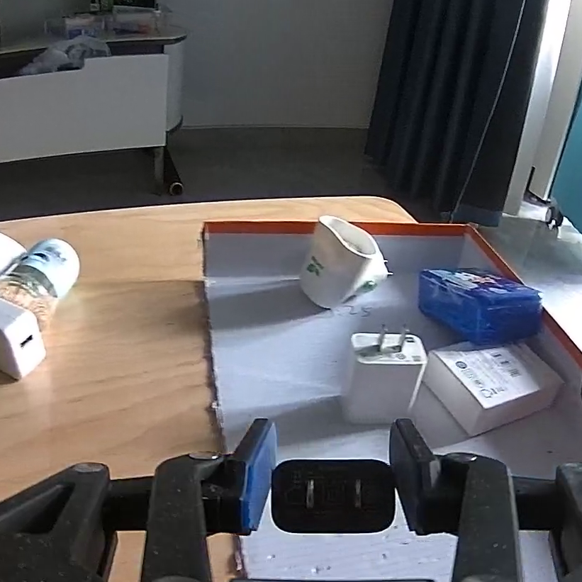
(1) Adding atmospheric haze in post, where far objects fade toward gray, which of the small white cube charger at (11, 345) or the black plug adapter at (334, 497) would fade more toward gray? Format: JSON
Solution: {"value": "the small white cube charger"}
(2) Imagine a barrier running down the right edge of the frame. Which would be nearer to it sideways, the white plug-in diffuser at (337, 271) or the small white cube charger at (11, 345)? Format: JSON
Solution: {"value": "the white plug-in diffuser"}
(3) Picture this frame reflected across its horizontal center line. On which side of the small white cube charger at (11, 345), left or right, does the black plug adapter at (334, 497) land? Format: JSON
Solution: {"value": "right"}
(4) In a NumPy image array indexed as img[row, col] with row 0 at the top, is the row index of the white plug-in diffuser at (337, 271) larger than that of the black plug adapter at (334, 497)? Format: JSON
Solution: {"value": "no"}
